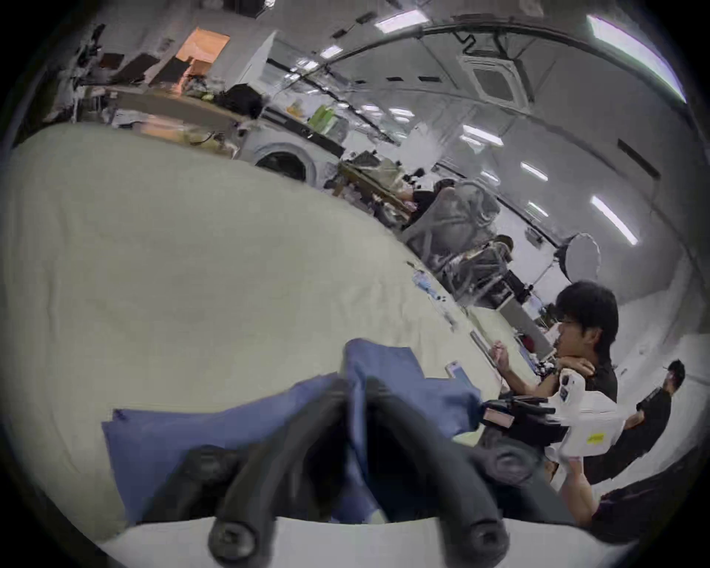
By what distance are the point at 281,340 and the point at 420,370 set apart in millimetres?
247

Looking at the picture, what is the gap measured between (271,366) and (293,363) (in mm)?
28

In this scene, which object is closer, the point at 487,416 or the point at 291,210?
the point at 487,416

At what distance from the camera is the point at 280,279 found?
1.046 feet

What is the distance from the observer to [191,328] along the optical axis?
0.171 m

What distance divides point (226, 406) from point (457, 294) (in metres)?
2.005

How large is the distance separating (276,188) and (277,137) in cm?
56.8

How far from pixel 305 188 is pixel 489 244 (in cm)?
155.3

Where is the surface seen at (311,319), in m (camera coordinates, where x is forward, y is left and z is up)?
(0.298, 0.063, -0.051)

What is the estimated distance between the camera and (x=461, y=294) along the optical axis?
71.49 inches

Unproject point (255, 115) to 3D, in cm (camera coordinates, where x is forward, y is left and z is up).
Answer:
(78.7, 52.3, 89.0)

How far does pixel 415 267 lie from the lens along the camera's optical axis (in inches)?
35.67

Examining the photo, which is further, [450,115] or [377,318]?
[450,115]

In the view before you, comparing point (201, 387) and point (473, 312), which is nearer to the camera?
point (201, 387)

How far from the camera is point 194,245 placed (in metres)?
0.248

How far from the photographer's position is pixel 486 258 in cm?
159.7

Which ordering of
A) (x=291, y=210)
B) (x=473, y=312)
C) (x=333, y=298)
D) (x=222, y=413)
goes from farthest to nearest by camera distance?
(x=473, y=312)
(x=291, y=210)
(x=333, y=298)
(x=222, y=413)

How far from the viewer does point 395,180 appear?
149.7cm

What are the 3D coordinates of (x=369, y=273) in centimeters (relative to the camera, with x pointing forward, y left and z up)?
(54.8, -3.6, 2.9)

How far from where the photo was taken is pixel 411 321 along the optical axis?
484mm

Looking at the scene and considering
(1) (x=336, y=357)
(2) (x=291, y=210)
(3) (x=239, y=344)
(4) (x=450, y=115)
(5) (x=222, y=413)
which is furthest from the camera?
(4) (x=450, y=115)

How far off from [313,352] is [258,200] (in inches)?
17.35

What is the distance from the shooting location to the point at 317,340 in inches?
10.80
